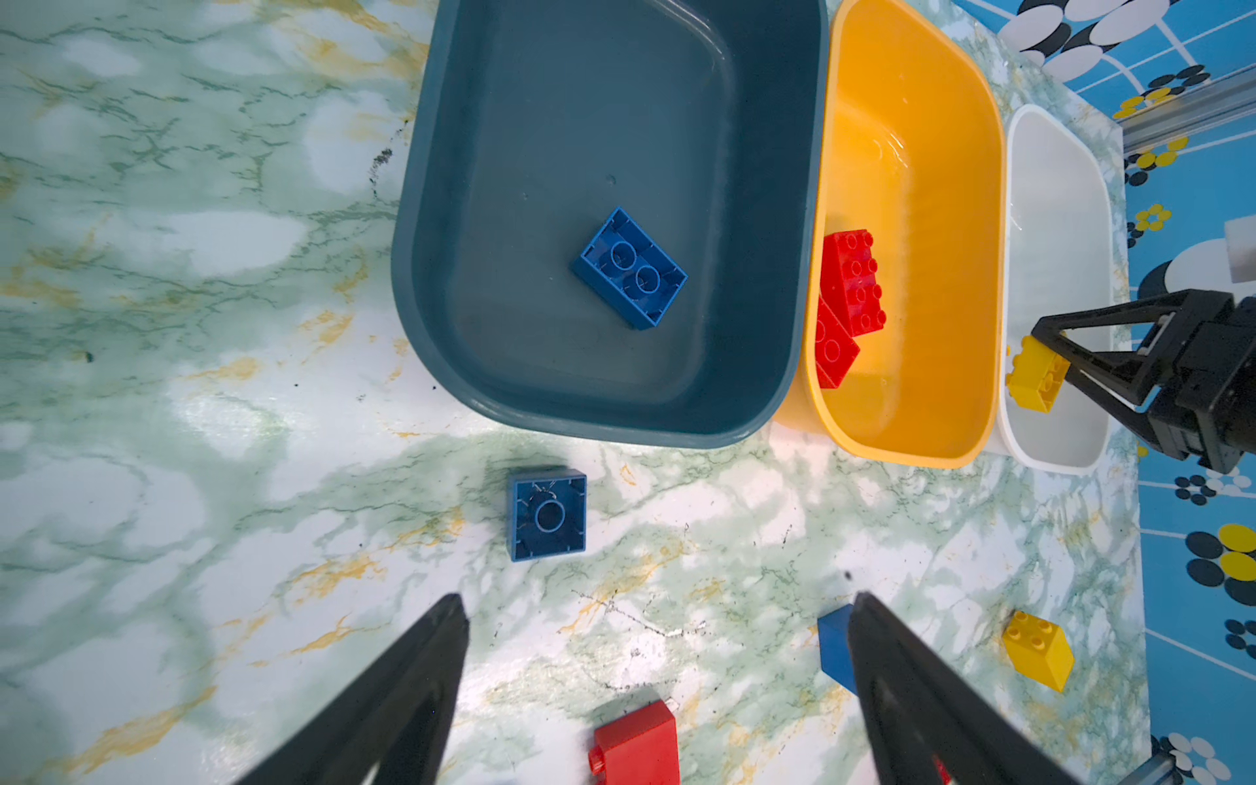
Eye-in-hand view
Question: How much is the width of the blue lego at 621,265? Tell me briefly.
Answer: About 0.049 metres, judging by the image.

Question: Is it the small square blue brick at 835,625 or the red lego at 634,756 that's closer to the camera? Tell me briefly.
Answer: The red lego, by the look of it.

